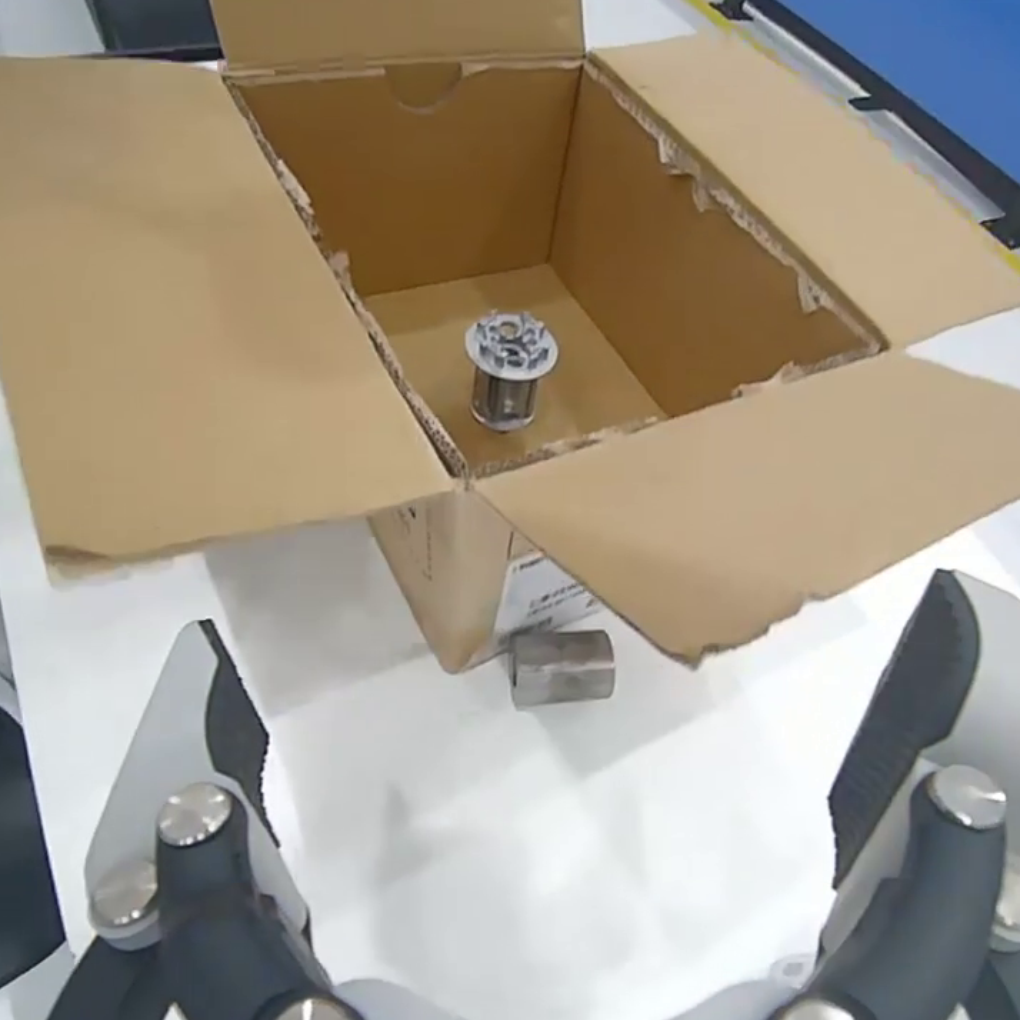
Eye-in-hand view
what is distance of the short metal cylinder to the camera
(Unit: mm) Format: JSON
=> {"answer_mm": 354}
Confirm or deny: the short metal cylinder is wider than 95 mm. Format: JSON
=> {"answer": false}
